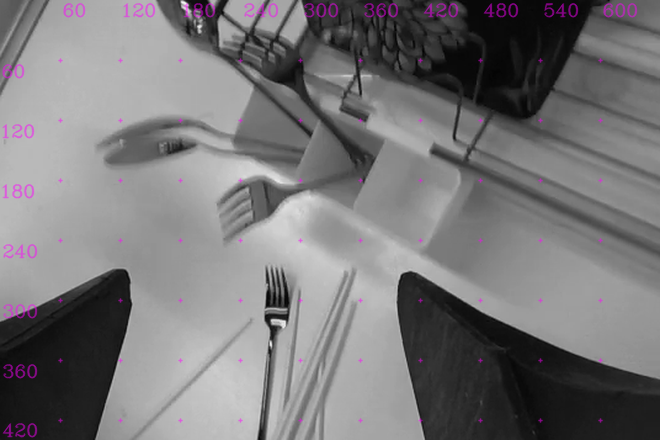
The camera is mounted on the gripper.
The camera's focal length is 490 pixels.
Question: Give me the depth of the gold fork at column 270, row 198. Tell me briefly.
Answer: Looks like 27.0 centimeters.

